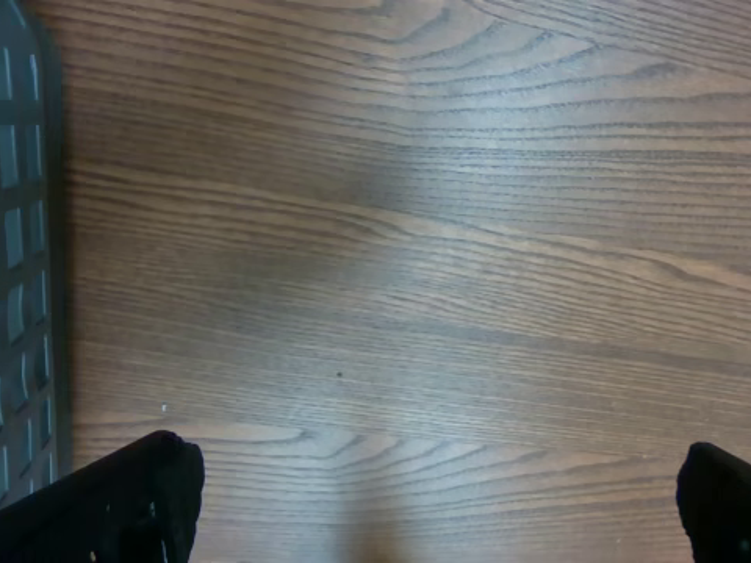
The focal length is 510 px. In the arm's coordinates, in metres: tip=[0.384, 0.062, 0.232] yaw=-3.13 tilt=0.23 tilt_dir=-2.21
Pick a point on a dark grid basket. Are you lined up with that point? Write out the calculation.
Dark grid basket: pixel (3, 427)
Where the gripper would land: (383, 235)
Error right in the image: about -0.180 m
Error up in the image: about -0.073 m
Image right, in the arm's axes = (cos(yaw), sin(yaw)) = (cos(-3.13), sin(-3.13)) = (-1.000, -0.012)
Image up, in the arm's axes = (-sin(yaw), cos(yaw)) = (0.012, -1.000)
Move = error right * image right + error up * image up = -0.180 * (-1.000, -0.012) + (-0.073) * (0.012, -1.000) = (0.179, 0.075) m
Goal = tip + move = (0.384, 0.062) + (0.179, 0.075) = (0.563, 0.137) m
Distance to move = sqrt(0.179^2 + 0.075^2) = 0.194 m
Lined up (within 0.02 m)? 0.194 >= 0.02, so no
